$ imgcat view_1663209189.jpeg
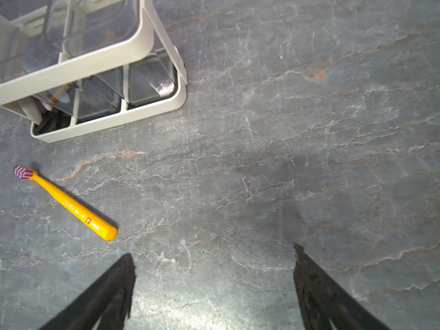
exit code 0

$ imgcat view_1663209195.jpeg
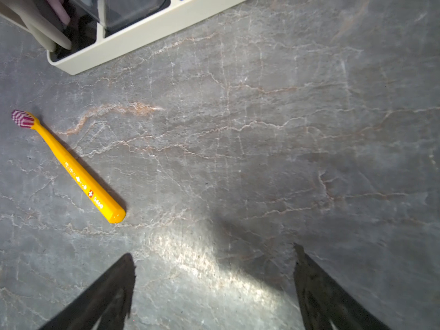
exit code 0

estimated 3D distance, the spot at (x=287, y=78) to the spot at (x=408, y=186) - 8.8 cm
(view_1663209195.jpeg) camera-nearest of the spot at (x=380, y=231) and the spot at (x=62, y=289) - the spot at (x=380, y=231)
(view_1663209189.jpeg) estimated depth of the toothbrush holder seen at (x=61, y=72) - 15.7 cm
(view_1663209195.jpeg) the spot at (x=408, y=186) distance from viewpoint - 10.3 cm
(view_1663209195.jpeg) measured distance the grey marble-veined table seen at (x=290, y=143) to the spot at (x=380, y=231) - 6.5 cm
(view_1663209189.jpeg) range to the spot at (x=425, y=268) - 15.5 cm
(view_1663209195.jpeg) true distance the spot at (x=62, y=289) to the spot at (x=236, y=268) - 17.7 cm
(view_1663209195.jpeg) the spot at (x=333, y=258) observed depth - 11.1 cm
